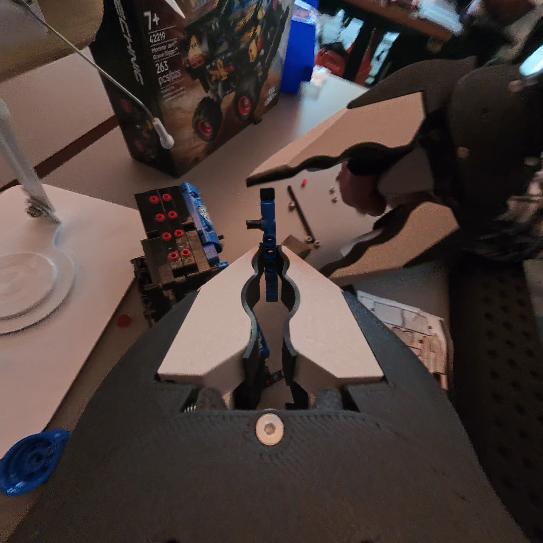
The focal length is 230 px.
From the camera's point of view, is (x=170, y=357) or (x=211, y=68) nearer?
(x=170, y=357)

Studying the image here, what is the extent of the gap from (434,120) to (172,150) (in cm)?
25.1

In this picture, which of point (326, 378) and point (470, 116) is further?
point (470, 116)

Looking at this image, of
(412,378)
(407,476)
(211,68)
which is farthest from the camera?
(211,68)

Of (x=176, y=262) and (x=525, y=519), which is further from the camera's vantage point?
(x=525, y=519)

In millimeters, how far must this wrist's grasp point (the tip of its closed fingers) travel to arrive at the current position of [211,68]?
234

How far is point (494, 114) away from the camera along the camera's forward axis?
12.2 cm

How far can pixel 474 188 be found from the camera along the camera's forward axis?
128 millimetres

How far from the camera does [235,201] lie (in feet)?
0.97

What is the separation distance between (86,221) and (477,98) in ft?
1.09

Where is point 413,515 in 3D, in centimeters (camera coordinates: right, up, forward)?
(2.4, -4.1, 3.8)

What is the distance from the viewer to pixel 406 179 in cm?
15.2

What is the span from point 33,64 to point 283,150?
137mm

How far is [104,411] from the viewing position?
0.183ft

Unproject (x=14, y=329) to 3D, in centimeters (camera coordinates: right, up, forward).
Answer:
(-20.6, -4.7, 18.2)

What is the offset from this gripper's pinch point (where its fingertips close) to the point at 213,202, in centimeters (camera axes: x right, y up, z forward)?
(-7.4, 7.3, 13.7)

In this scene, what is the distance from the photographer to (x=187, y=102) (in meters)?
0.24

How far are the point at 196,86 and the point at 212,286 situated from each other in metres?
0.26

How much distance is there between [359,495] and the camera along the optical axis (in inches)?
1.59

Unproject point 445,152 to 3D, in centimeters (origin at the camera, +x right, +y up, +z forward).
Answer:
(9.9, 6.8, 12.9)

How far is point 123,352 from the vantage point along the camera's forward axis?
0.20 metres

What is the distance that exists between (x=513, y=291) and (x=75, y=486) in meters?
0.41

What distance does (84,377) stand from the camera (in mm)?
183

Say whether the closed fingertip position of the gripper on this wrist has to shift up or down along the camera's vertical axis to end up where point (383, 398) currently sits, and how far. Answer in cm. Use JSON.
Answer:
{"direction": "down", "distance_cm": 4.8}

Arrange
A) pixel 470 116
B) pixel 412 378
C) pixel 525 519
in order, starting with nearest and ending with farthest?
pixel 412 378 → pixel 470 116 → pixel 525 519

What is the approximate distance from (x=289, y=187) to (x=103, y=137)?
0.854 ft

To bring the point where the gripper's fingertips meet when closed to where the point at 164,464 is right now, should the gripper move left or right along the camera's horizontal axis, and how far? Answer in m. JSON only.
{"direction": "left", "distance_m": 0.021}
